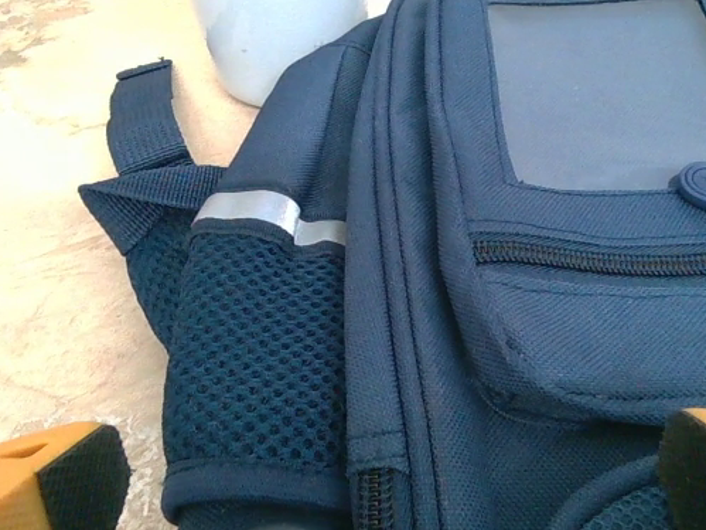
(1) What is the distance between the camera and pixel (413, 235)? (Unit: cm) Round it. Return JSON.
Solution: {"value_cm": 14}
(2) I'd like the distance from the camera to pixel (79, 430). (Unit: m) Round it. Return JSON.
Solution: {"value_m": 0.09}
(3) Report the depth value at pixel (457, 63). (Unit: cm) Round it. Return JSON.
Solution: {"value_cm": 17}
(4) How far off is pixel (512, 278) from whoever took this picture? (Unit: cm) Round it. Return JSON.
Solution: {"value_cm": 13}
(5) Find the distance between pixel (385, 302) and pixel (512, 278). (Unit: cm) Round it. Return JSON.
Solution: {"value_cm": 3}
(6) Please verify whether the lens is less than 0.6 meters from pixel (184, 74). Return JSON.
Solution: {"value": true}
